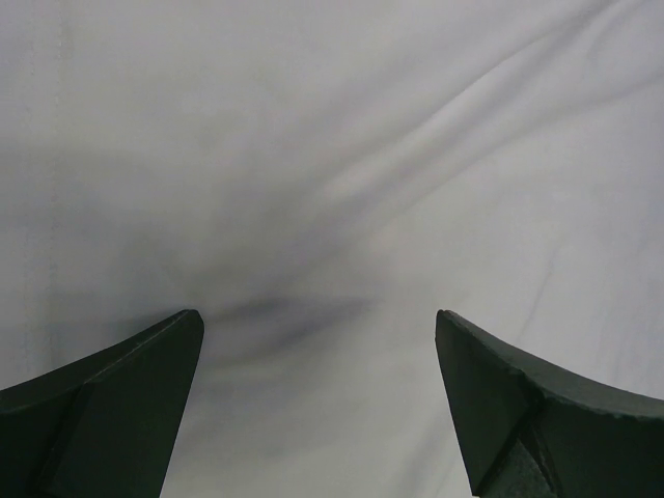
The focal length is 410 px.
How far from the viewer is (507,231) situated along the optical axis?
0.219m

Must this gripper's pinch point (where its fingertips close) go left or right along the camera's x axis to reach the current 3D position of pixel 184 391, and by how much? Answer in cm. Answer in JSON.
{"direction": "left", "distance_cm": 4.2}

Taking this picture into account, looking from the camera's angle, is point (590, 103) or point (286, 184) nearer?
point (286, 184)

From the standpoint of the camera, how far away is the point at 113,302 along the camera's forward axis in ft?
0.454

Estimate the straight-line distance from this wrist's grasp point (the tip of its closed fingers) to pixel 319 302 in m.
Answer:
0.026

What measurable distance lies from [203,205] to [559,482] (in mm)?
130

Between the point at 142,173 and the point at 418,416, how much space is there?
0.570 feet

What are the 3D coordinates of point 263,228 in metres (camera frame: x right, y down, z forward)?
(-0.029, -0.009, 0.158)

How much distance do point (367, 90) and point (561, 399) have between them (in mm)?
138

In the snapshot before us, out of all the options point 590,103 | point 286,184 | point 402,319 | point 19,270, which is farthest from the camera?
point 590,103

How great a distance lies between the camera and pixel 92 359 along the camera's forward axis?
0.314 ft

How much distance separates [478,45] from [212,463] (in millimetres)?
221

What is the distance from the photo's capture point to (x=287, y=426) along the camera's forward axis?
0.177 meters

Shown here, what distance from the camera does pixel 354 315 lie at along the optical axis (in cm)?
18.3

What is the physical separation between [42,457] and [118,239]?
3.24 inches

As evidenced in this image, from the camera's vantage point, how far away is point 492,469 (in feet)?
0.315

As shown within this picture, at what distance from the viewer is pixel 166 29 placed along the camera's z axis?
132 millimetres

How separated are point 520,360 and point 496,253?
0.133 meters

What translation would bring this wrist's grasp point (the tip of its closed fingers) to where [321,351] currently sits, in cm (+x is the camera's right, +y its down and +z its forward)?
(0.0, 1.9, 3.0)

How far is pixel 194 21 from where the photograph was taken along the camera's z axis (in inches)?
5.32

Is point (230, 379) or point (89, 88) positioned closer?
point (89, 88)

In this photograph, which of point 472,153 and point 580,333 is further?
point 580,333

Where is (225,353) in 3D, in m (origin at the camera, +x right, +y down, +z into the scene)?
(-0.045, 0.040, 0.159)

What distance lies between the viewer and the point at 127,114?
131 millimetres

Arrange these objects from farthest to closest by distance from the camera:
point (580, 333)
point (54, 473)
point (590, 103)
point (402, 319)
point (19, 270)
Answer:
1. point (580, 333)
2. point (590, 103)
3. point (402, 319)
4. point (19, 270)
5. point (54, 473)

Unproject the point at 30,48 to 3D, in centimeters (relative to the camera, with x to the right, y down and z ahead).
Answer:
(-9.0, -6.0, 11.8)

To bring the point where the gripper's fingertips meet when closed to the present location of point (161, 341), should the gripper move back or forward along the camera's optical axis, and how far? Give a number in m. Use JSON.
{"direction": "back", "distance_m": 0.035}
